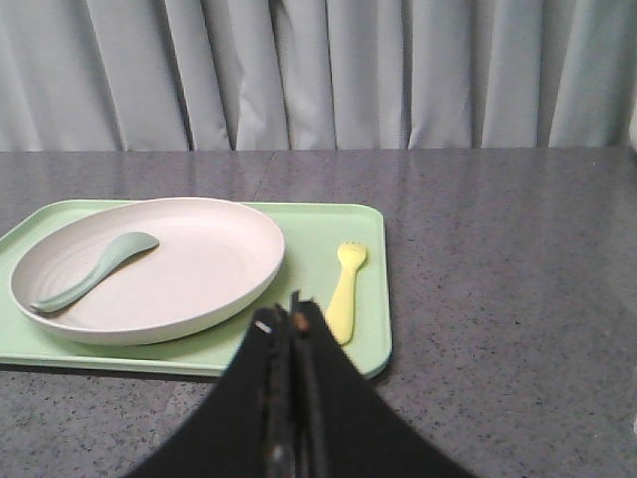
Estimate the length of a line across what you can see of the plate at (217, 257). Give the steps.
True size ≈ 21.5 cm
Edges: (13, 297), (283, 246)
Apparent size = √((283 - 13)² + (297 - 246)²) = 275 px
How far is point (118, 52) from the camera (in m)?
0.784
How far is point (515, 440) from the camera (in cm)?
30.9
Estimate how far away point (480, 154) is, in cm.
75.5
